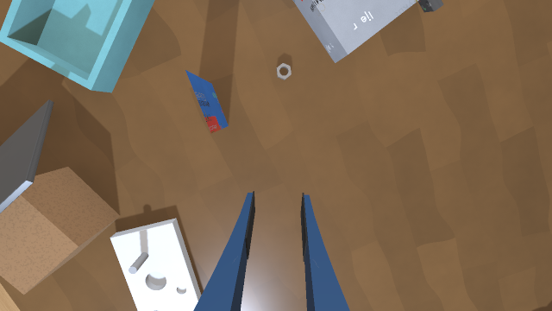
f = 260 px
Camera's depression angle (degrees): 80 deg
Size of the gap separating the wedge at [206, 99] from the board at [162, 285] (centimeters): 12.3 cm
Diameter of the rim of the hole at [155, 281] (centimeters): 2.7 cm
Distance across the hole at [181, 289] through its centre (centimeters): 1.3 cm
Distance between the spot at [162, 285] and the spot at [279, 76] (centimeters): 30.8 cm
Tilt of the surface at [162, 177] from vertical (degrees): 90 deg
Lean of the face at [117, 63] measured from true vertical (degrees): 0 deg
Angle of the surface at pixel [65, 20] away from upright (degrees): 90 deg
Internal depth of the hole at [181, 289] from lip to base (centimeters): 0.4 cm
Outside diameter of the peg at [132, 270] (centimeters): 0.9 cm
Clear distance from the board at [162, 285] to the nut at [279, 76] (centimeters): 21.8 cm
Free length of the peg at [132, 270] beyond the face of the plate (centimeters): 3.1 cm
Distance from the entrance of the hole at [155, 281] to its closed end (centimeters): 0.9 cm
